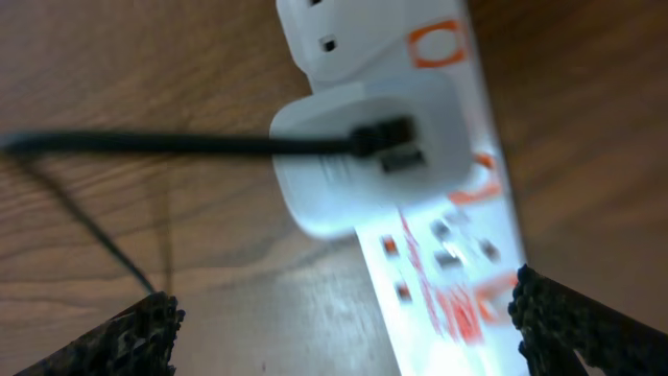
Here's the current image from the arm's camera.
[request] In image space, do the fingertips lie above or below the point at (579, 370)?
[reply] above
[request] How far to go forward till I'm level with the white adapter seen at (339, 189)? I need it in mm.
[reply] 30 mm
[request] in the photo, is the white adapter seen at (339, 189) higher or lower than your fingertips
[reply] higher
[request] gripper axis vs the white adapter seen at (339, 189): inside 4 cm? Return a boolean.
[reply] true
